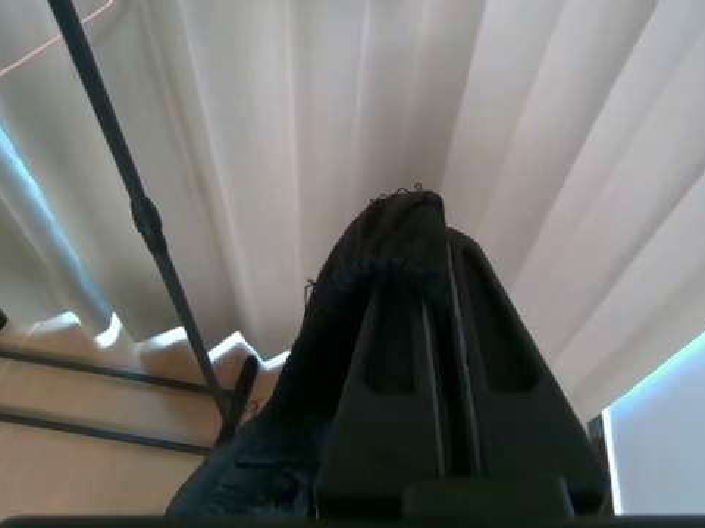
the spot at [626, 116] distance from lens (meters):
0.60
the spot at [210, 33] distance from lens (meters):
0.65
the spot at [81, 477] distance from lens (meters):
1.22
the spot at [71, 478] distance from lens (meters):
1.22
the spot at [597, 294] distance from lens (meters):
0.91
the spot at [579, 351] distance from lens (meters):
1.08
